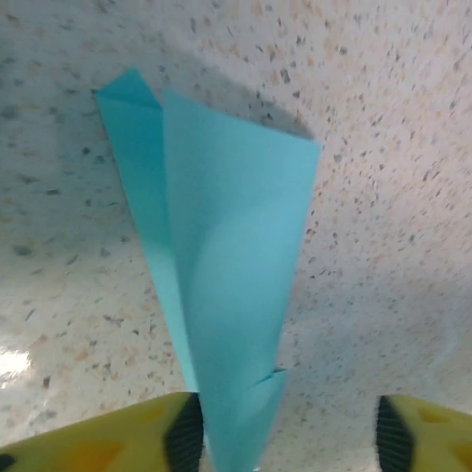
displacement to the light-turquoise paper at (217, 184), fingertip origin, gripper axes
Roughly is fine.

left by 1 in, up by 1 in, forward by 3 in

